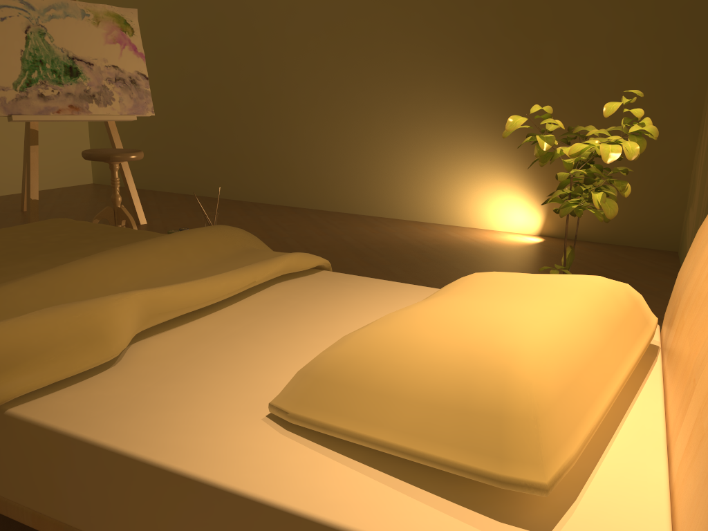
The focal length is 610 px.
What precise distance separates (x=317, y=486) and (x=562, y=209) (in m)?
1.05

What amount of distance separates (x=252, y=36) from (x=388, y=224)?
193 centimetres

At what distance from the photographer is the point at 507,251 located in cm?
388

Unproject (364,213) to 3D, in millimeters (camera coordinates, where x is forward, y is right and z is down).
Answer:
(4911, 86, -418)

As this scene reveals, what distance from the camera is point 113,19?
4075 millimetres

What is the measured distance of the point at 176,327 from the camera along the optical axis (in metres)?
1.40

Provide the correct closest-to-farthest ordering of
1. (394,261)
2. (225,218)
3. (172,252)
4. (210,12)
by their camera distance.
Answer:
(172,252) → (394,261) → (225,218) → (210,12)

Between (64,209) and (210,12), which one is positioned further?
(210,12)

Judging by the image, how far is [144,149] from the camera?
5.72m

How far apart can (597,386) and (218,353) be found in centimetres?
73

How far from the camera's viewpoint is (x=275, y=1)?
4822 millimetres

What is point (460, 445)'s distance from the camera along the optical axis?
0.83m

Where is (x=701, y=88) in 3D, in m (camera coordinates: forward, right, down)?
(3.76, 2.13, -1.08)

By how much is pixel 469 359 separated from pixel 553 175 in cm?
363

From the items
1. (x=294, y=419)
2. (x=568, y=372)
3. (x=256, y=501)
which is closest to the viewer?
(x=256, y=501)

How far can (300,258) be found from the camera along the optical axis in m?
1.79

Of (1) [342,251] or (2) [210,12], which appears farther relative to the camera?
(2) [210,12]

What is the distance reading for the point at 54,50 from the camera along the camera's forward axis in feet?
12.4

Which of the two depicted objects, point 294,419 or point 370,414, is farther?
point 294,419

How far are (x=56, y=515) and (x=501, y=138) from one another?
388 centimetres

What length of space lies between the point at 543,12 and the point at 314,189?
7.04 feet

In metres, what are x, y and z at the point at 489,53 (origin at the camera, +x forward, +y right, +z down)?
(4.23, 0.94, -1.46)

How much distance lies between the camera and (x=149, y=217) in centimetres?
454
